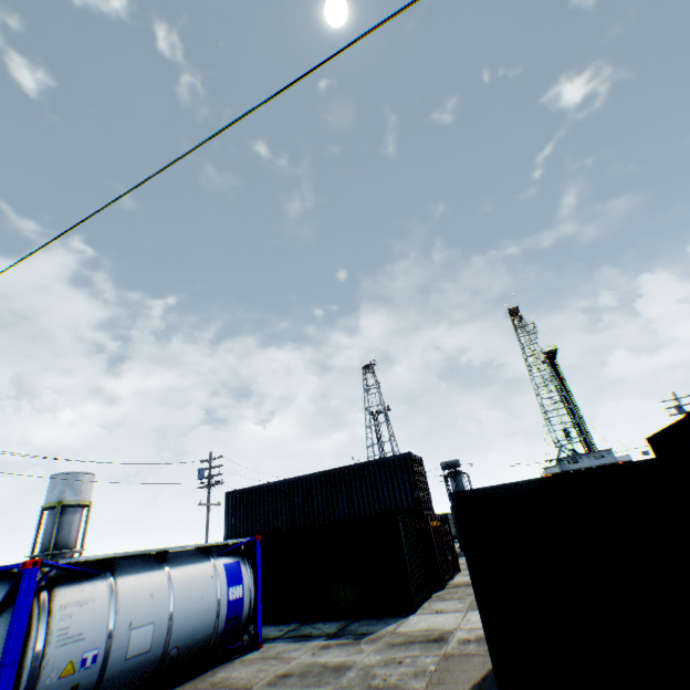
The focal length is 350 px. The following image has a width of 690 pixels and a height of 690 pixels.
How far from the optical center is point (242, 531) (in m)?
20.6

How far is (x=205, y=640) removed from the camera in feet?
30.1

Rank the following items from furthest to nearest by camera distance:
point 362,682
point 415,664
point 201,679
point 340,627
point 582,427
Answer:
point 582,427 → point 340,627 → point 201,679 → point 415,664 → point 362,682

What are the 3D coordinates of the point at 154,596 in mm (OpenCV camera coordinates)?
(-4525, 6131, 8255)

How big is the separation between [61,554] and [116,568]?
3936 cm

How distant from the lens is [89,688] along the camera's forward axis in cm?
670

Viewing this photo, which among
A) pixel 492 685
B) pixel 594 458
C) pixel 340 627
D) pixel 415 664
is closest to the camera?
pixel 492 685

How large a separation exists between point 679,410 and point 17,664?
1660 inches

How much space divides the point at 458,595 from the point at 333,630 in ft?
17.7

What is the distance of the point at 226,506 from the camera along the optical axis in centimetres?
2167

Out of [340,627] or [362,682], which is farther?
[340,627]

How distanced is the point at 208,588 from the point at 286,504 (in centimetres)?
1085

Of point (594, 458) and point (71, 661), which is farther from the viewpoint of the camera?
point (594, 458)

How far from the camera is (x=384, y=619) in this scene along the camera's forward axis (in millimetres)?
11619

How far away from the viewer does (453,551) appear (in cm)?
1972

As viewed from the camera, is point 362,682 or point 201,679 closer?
point 362,682

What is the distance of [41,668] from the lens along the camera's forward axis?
6.08 metres

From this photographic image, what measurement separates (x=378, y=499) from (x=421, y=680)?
1157 cm

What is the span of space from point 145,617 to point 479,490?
8.12 m

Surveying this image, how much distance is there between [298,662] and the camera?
343 inches

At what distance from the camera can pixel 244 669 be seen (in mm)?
8794

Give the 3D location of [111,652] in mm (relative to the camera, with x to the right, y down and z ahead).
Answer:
(-4787, 6444, 7095)

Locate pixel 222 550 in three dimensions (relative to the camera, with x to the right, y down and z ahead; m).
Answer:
(-3.87, 6.71, 11.05)
